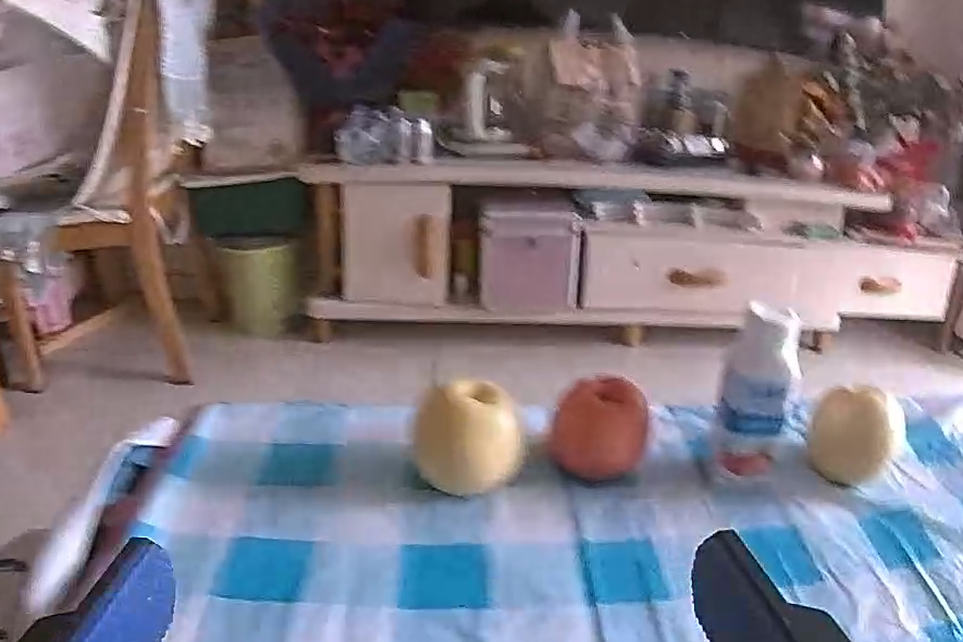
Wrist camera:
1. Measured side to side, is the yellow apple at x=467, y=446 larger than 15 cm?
No
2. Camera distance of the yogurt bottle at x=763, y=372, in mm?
About 412 mm
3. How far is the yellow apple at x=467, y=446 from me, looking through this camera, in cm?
About 43.2 cm
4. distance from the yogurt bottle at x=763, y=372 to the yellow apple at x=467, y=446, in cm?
About 20.5 cm
